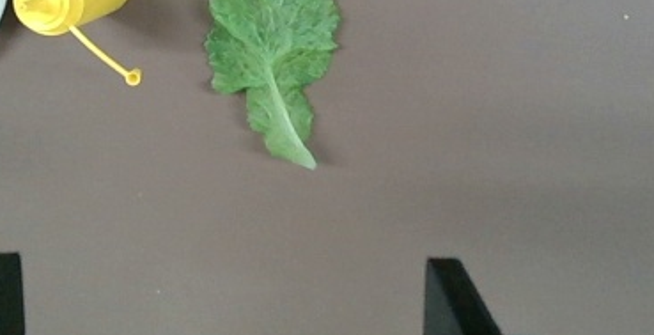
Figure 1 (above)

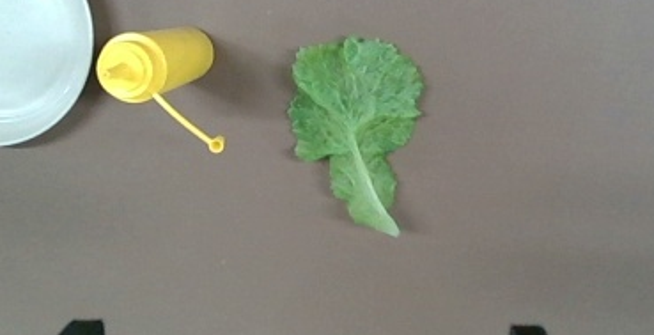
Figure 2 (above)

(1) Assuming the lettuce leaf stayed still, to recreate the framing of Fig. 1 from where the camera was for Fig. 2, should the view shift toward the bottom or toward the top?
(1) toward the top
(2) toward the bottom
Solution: 2
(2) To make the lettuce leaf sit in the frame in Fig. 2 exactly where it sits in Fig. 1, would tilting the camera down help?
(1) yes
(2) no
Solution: 1
